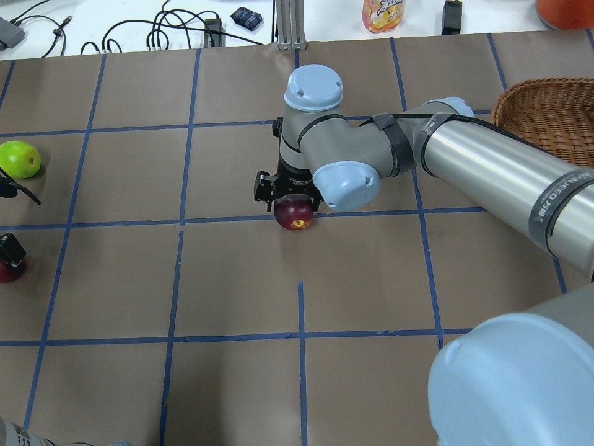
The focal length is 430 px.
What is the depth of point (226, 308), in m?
0.815
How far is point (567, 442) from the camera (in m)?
0.184
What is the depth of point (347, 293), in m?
0.812
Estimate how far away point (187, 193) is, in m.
0.921
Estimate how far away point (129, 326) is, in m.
0.808
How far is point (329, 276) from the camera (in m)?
0.830
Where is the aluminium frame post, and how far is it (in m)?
(290, 13), 0.977 m
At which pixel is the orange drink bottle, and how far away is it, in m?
(378, 16), 1.149 m
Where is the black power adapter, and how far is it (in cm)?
(452, 12), 116.6 cm
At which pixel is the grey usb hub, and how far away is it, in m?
(8, 33), 1.226 m
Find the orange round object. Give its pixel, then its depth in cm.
(565, 14), 109.9 cm
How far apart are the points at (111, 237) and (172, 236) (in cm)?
12.7
